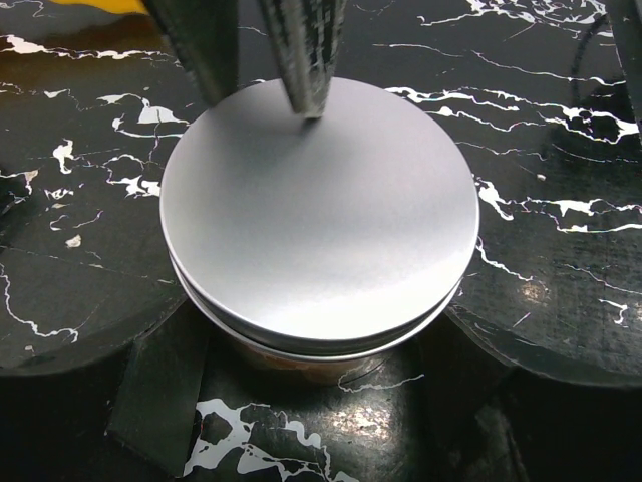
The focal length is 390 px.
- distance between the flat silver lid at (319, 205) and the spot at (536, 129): 16.7 centimetres.
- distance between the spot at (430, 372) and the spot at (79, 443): 8.1 centimetres.
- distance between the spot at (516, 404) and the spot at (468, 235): 4.4 centimetres.
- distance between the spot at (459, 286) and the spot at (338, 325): 9.4 centimetres.
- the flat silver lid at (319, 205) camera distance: 9.7 centimetres.
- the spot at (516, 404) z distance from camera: 6.1 centimetres.
